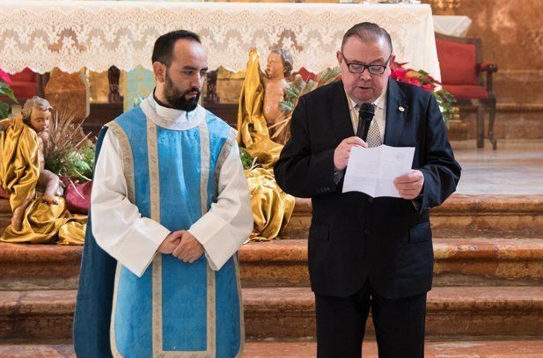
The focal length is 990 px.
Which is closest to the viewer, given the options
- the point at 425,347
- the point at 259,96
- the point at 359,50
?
the point at 359,50

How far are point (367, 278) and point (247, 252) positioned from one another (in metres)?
1.74

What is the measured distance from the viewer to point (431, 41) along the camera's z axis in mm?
6188

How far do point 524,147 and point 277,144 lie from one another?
472 centimetres

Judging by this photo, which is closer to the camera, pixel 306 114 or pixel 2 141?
pixel 306 114

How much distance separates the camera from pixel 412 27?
20.4ft

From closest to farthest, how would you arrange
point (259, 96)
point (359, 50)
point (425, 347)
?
point (359, 50) < point (425, 347) < point (259, 96)

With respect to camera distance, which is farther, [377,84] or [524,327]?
[524,327]

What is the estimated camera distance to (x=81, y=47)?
626 centimetres

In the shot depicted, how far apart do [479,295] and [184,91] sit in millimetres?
2251

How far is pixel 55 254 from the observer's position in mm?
5082

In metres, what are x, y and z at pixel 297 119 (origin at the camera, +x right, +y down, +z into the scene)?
(0.09, -0.21, 3.42)

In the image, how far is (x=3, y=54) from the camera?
6201mm

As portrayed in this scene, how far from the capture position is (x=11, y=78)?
32.6 feet

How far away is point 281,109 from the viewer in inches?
237

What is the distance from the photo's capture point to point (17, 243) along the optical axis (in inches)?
207

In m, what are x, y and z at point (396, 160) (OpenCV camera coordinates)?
(0.39, -0.06, 3.10)

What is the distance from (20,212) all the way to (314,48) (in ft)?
7.00

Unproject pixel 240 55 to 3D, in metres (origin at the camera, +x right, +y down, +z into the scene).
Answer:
(-0.20, -0.78, 6.26)

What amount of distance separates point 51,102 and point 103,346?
7007 millimetres

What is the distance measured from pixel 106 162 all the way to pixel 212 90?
19.7 ft

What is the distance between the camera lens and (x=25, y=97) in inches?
382
